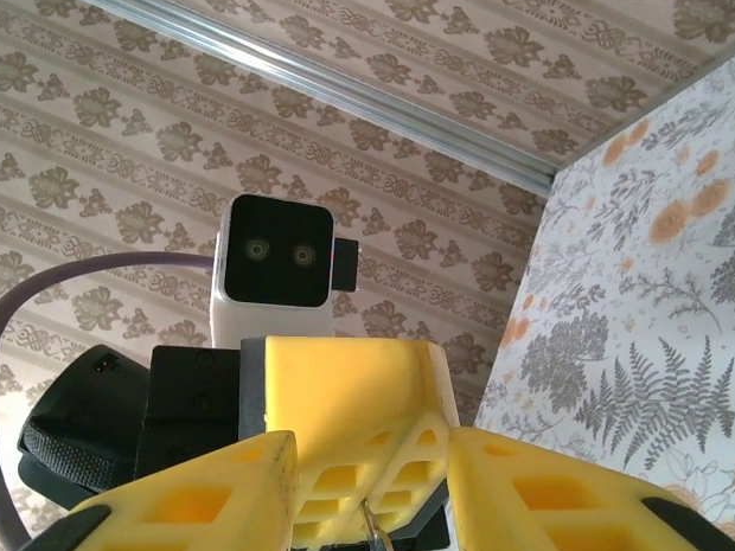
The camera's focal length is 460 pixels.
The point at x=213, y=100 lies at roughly 0.741 m from the camera.
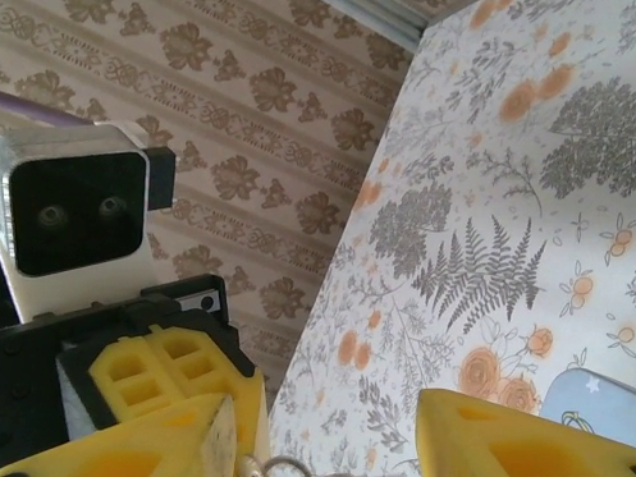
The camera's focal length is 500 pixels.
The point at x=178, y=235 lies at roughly 0.717 m from the camera.
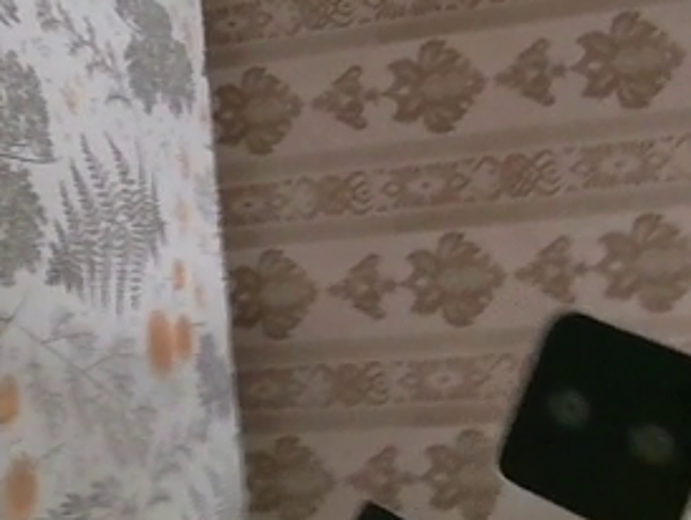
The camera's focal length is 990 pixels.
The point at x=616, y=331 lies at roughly 0.217 m from the camera.
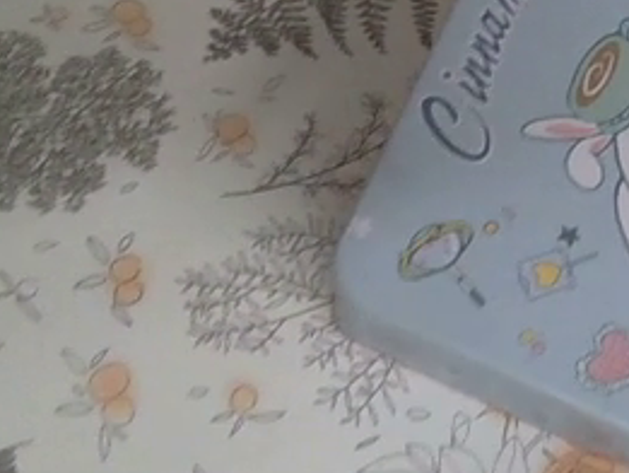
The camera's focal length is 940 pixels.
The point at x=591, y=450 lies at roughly 0.308 m from the camera.
